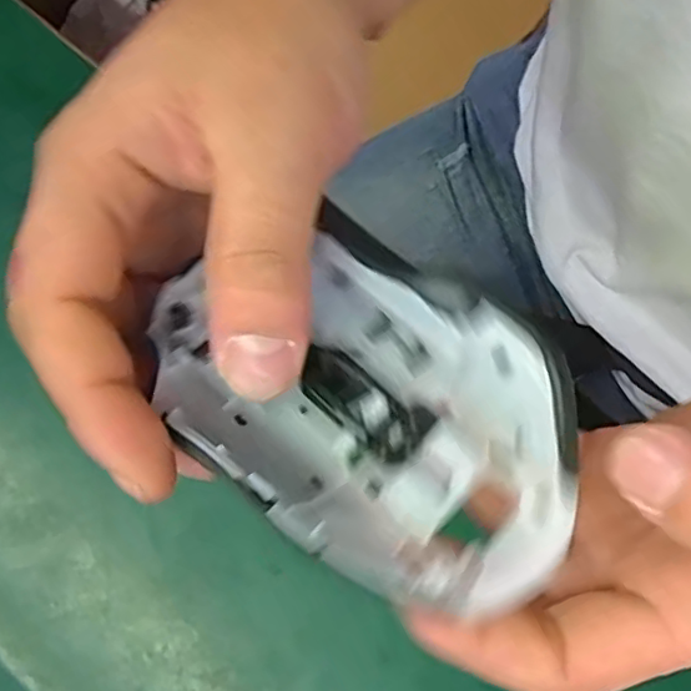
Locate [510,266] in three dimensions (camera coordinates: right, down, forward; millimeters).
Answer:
(112, -54, 485)

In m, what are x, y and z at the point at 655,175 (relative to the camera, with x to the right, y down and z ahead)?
(0.124, -0.068, 0.286)

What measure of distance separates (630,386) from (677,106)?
18.5 centimetres

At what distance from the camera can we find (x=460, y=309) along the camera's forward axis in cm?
17.6

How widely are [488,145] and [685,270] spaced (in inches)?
8.83

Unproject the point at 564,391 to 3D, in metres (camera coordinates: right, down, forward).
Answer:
(0.051, 0.011, 0.168)

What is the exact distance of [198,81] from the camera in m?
0.174

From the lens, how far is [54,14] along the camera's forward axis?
33.42 inches

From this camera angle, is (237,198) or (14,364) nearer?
(237,198)

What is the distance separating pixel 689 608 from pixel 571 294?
0.760ft

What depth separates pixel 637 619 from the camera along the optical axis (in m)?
0.170

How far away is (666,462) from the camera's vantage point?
157 millimetres

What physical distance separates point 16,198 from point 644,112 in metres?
0.317

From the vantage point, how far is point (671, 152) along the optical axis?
0.893 ft

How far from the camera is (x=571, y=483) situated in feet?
0.525

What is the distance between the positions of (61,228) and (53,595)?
231 mm

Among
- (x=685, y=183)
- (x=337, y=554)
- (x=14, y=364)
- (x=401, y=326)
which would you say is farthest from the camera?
(x=14, y=364)

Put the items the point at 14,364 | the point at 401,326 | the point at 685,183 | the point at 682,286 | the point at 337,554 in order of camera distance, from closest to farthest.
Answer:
the point at 337,554 → the point at 401,326 → the point at 685,183 → the point at 682,286 → the point at 14,364

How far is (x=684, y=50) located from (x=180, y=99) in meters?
0.170

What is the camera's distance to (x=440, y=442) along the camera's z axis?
7.01 inches

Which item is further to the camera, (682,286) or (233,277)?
(682,286)

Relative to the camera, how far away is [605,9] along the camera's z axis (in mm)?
260
